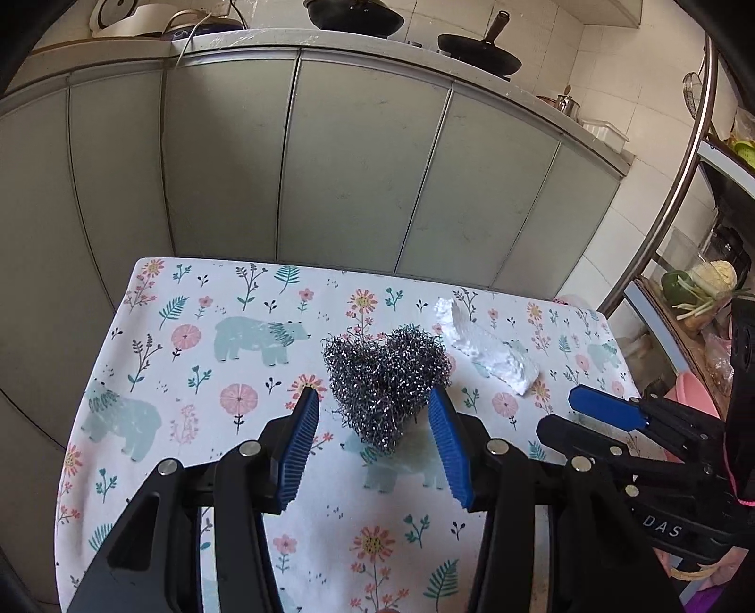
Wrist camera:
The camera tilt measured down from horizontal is 43°.
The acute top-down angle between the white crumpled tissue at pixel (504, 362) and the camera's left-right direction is 37°.
